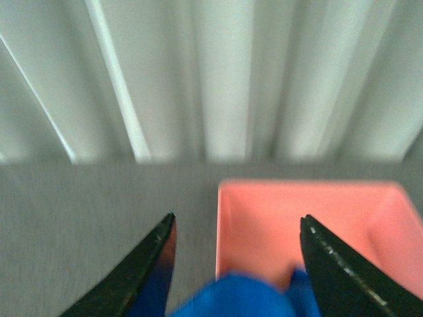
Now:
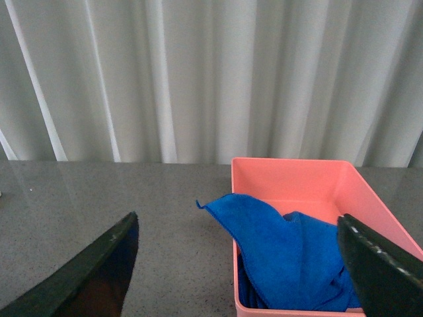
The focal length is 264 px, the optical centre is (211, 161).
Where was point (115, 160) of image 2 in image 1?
[71, 156]
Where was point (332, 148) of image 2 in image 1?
[364, 133]
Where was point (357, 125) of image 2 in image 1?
[411, 109]
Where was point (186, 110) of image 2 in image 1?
[153, 92]
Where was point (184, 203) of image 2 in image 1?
hidden
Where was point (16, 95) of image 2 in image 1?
out of view
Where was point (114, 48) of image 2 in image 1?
out of view
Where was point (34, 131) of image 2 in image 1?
out of view
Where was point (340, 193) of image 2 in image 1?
[377, 227]
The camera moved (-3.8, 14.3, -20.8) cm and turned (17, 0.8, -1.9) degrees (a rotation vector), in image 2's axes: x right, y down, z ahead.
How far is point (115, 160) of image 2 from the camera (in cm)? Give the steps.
Match in image 1: (71, 156)
Lens distortion: small
Corrected for the turn = (71, 156) rotated by (-17, -0.8, 1.9) degrees = (60, 231)
Shift in y = 231 - 160 = 71 px
Pixels from centre = 231 - 161 = 70 px
Depth = (focal length × move down - pixels from centre × move ahead) / shift = (264 × 14.3 - 70 × (-20.8)) / 71 = (3775.2 - (-1456)) / 71 = 5231.2 / 71 = 73.7 cm
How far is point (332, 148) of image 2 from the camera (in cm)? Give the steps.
Match in image 1: (364, 133)
Lens distortion: small
Corrected for the turn = (364, 133) rotated by (-17, -0.8, 1.9) degrees = (361, 217)
Shift in y = 217 - 148 = 69 px
Pixels from centre = 217 - 161 = 56 px
Depth = (focal length × move down - pixels from centre × move ahead) / shift = (264 × 14.3 - 56 × (-20.8)) / 69 = (3775.2 - (-1164.8)) / 69 = 4940 / 69 = 71.6 cm
